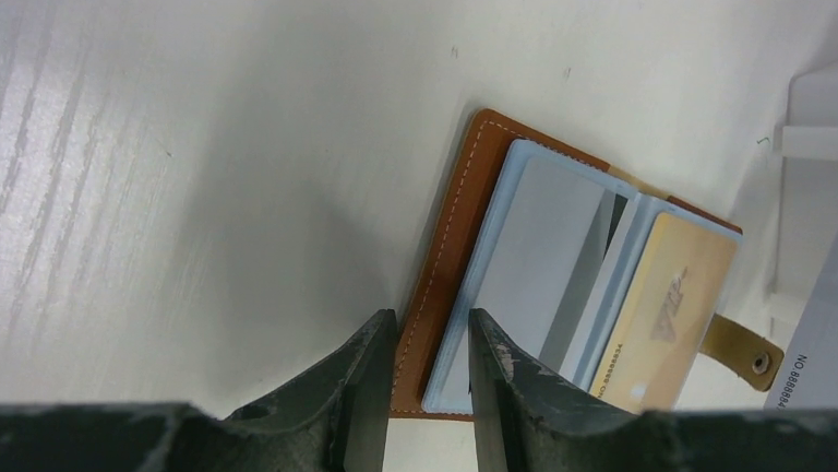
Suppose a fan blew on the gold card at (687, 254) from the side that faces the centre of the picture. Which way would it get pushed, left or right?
right
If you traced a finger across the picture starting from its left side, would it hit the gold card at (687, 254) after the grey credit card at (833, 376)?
no
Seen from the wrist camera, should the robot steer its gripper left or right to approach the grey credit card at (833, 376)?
right
